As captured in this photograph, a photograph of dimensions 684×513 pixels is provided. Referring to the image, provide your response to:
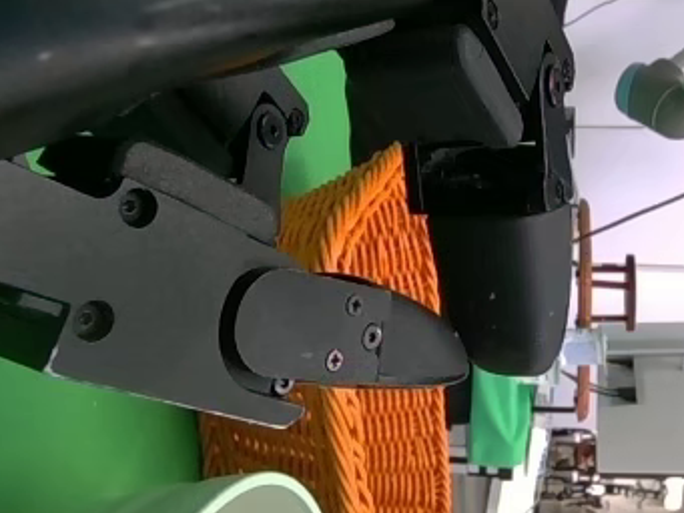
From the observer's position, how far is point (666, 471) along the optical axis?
1.32 meters

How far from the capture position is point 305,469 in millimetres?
360

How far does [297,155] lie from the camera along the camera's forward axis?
511mm

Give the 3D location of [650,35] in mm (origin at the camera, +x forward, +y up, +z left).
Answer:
(1858, 557, -774)

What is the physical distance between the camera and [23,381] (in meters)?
0.28

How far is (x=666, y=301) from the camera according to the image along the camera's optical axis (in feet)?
7.56

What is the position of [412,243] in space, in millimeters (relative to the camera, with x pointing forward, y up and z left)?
(496, 8, -45)

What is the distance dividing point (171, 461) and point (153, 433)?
2.4 cm

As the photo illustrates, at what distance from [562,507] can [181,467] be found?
6.11 meters

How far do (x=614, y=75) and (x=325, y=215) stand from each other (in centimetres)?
179.4

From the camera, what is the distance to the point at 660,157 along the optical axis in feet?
6.67

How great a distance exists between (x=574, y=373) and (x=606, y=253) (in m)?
1.21

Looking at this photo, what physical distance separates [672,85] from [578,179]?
0.69 meters

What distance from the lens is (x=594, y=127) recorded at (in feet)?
6.68

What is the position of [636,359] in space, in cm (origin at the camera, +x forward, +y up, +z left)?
(158.9, -21.8, -61.6)

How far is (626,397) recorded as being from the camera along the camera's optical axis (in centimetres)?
151.2

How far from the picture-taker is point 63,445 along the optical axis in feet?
1.00
